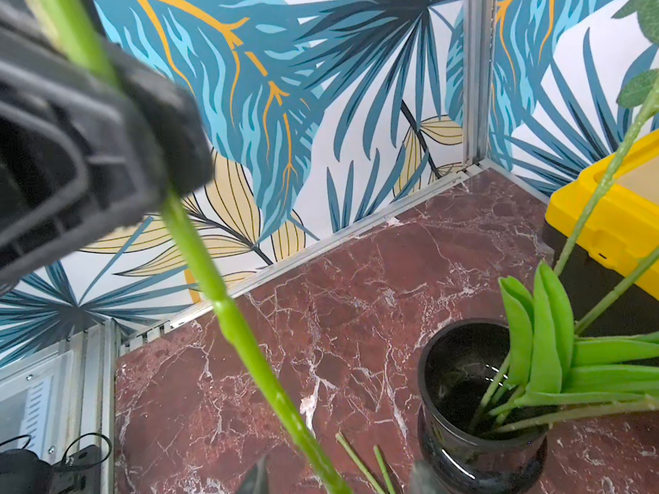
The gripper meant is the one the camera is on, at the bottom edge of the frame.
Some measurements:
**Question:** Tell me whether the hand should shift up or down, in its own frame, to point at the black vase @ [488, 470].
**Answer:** down

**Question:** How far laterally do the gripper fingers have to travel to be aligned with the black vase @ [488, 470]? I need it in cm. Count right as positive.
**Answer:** +10.9

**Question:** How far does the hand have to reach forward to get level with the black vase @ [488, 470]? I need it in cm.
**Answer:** 12.5

